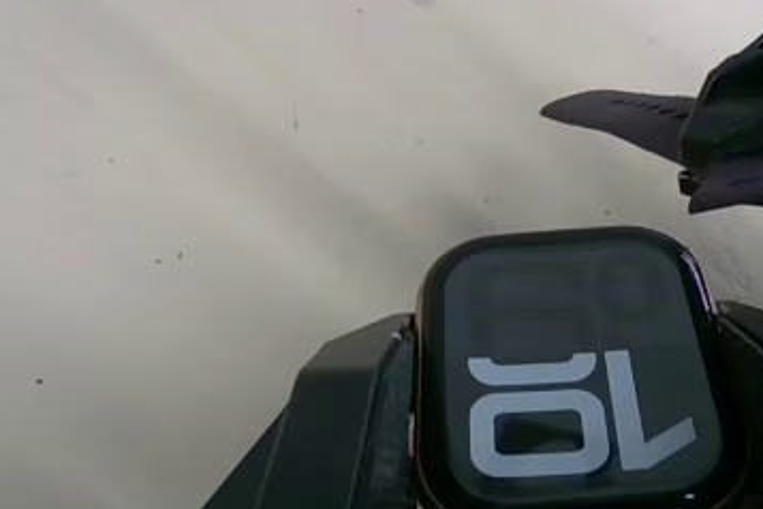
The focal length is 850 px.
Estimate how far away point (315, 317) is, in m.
0.19
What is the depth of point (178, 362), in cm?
16.5
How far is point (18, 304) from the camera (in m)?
0.15
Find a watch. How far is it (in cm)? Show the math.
Location: (578, 437)
Endpoints: (419, 497), (736, 497)
Size in pixels = 736 - 419 = 317 px
True size ≈ 3.1 cm
Depth = focal length × true size / size in pixels = 850 × 3.1 / 317 = 8.3 cm
